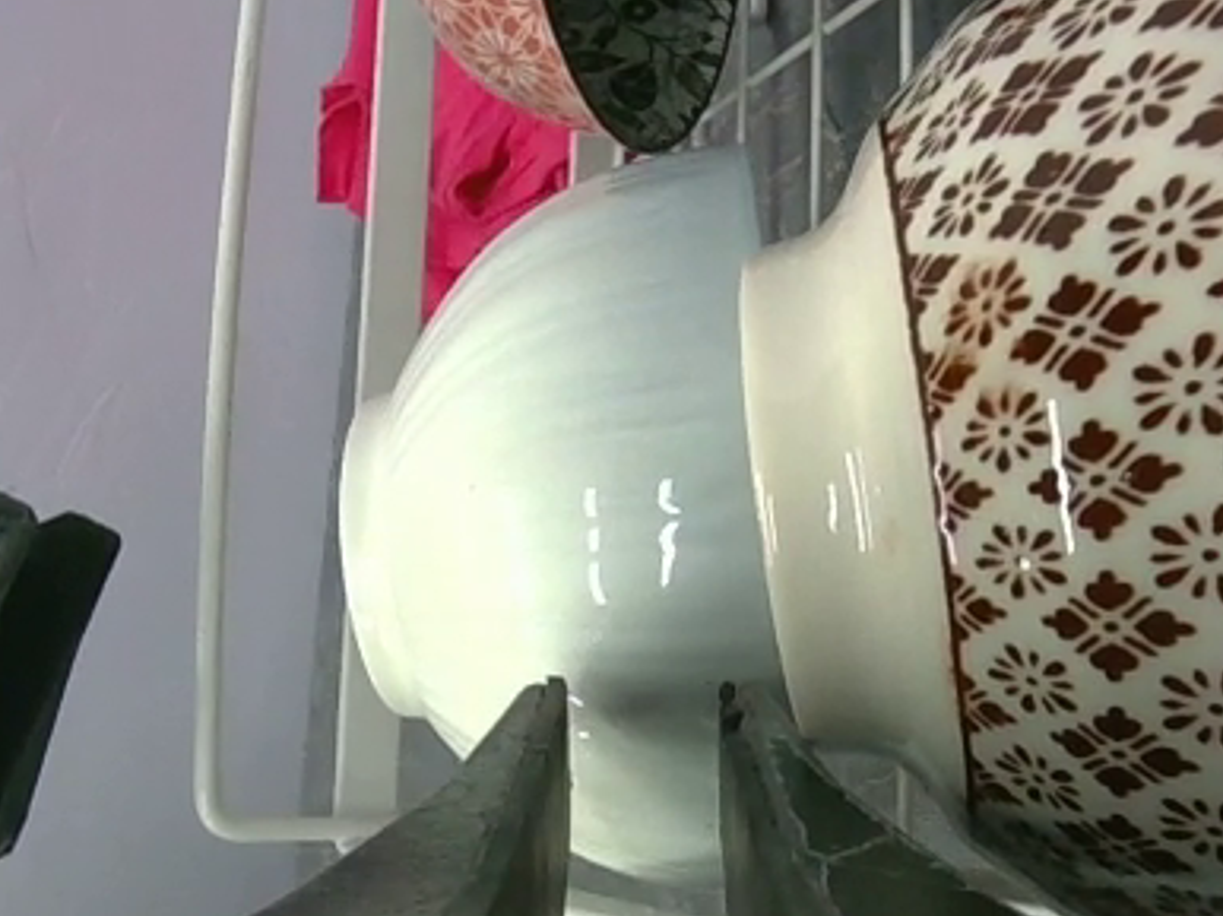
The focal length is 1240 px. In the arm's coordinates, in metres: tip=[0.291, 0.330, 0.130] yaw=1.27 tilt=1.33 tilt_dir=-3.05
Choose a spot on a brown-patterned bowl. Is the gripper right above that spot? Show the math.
Brown-patterned bowl: at (1215, 359)
Going straight down, the gripper lands at: (656, 727)
Gap right in the picture ~ 0.085 m
Gap up in the picture ~ 0.014 m
Picture right, in the arm's axes = (cos(yaw), sin(yaw)) = (cos(1.27), sin(1.27)) = (0.296, 0.955)
Picture up, in the arm's axes = (-sin(yaw), cos(yaw)) = (-0.955, 0.296)
Move = gap right * picture right + gap up * picture up = 0.085 * (0.296, 0.955) + 0.014 * (-0.955, 0.296) = (0.012, 0.085) m
Target = tip + move = (0.291, 0.330) + (0.012, 0.085) = (0.303, 0.415) m
Length of the move = sqrt(0.012**2 + 0.085**2) = 0.086 m
Lined up (within 0.02 m)? 0.086 >= 0.02, so no
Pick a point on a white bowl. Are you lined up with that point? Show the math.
White bowl: at (546, 496)
Going straight down, the gripper lands at: (656, 727)
Gap right in the picture ~ -0.001 m
Gap up in the picture ~ 0.027 m
Picture right, in the arm's axes = (cos(yaw), sin(yaw)) = (cos(1.27), sin(1.27)) = (0.296, 0.955)
Picture up, in the arm's axes = (-sin(yaw), cos(yaw)) = (-0.955, 0.296)
Move = gap right * picture right + gap up * picture up = -0.001 * (0.296, 0.955) + 0.027 * (-0.955, 0.296) = (-0.026, 0.007) m
Target = tip + move = (0.291, 0.330) + (-0.026, 0.007) = (0.265, 0.337) m
Length of the move = sqrt((-0.026)**2 + 0.007**2) = 0.027 m
Lined up (within 0.02 m)? 0.027 >= 0.02, so no
